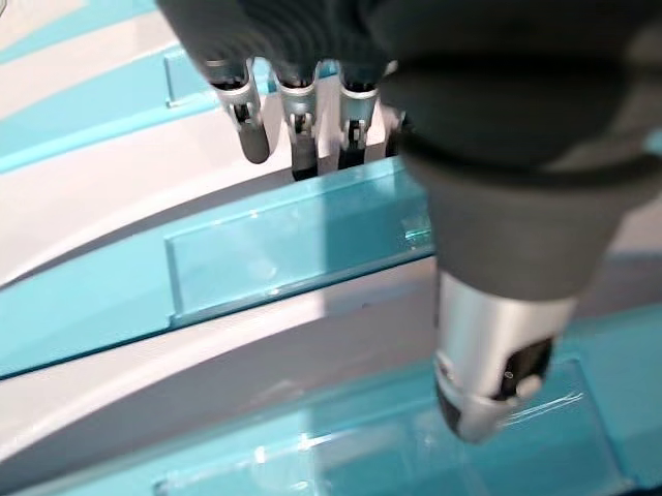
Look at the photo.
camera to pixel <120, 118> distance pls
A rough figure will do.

20 cm

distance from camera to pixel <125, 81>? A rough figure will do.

21 cm

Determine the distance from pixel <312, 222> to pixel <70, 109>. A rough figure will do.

19 cm

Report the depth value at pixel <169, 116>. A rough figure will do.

20 cm

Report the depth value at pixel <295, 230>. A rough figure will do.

14 cm

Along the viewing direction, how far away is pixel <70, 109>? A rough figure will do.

20 cm

